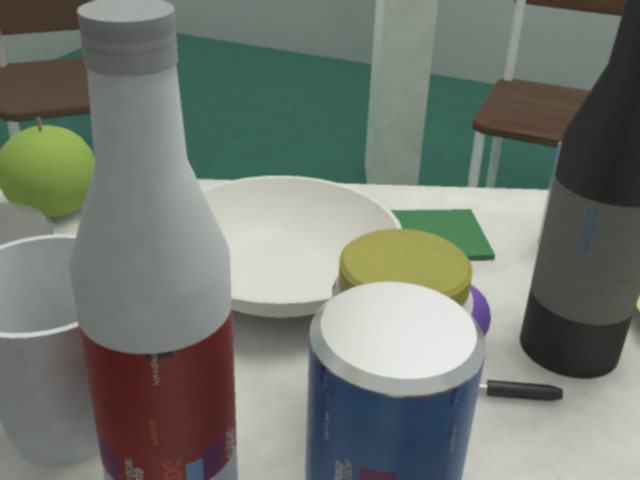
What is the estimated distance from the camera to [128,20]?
0.228 metres

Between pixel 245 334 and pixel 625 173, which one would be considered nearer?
pixel 625 173

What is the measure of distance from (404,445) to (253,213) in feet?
1.044

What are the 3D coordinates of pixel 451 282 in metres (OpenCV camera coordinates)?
(0.061, 0.020, 0.348)

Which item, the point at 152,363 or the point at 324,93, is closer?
the point at 152,363

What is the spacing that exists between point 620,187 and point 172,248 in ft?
0.771

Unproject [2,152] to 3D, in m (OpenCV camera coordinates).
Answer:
(-0.233, -0.064, 0.553)

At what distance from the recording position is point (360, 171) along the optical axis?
109.82 inches

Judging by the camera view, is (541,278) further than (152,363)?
Yes

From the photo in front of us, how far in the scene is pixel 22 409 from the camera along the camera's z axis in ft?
1.135

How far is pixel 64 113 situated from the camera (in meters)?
2.032

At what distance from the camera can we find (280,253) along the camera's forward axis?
542 millimetres

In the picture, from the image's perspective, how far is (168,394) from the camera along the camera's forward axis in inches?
11.25

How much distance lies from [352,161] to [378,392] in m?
2.630

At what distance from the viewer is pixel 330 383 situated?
0.268 m

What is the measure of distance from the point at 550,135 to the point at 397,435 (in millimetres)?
1824

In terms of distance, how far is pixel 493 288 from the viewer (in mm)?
520
